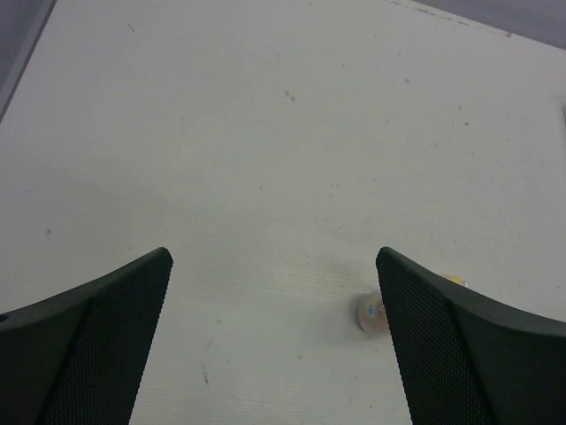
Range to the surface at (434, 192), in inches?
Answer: That's 17.7in.
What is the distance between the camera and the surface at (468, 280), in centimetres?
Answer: Around 42.5cm.
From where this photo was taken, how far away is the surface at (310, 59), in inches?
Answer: Roughly 18.4in from the viewpoint.
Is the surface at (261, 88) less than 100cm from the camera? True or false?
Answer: true
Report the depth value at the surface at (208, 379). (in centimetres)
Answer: Estimated at 33.4cm.
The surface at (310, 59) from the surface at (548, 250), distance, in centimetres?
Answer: About 41.5cm.
